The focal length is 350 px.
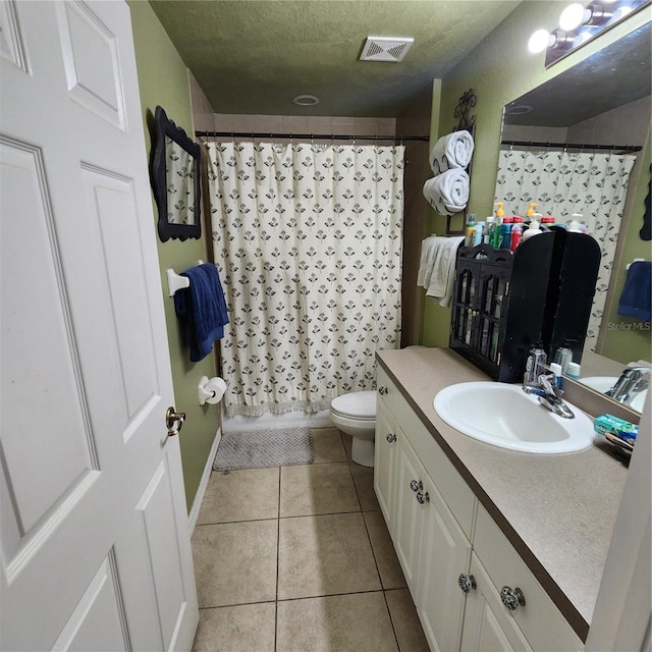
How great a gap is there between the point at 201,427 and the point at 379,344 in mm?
1319

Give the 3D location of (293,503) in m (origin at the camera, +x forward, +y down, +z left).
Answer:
(1.95, 1.00, 0.18)

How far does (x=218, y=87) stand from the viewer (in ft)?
7.01

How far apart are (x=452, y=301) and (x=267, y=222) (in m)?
1.26

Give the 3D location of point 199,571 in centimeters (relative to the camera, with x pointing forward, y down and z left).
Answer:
(156, 110, 57)

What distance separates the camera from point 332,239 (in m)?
2.33

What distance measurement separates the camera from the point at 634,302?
38.9 inches

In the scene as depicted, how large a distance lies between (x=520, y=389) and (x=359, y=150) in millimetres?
1719

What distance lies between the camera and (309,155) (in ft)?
7.14

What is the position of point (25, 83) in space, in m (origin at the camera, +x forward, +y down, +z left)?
(0.49, -0.35, 0.43)

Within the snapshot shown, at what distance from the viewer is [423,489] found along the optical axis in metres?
1.16

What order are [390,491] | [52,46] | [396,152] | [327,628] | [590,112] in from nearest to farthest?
[52,46] < [590,112] < [327,628] < [390,491] < [396,152]

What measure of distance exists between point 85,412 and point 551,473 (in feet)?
3.34

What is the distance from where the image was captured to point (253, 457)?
236 cm

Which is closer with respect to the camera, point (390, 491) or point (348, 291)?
point (390, 491)

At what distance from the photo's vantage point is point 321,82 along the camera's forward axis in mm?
2057

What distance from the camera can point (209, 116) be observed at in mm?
2426

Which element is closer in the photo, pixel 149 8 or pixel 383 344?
pixel 149 8

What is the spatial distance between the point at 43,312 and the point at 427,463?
1.07 m

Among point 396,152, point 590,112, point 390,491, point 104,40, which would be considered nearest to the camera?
point 104,40

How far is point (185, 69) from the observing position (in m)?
1.89

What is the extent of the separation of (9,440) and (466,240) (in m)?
1.67

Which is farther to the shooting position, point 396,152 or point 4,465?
point 396,152
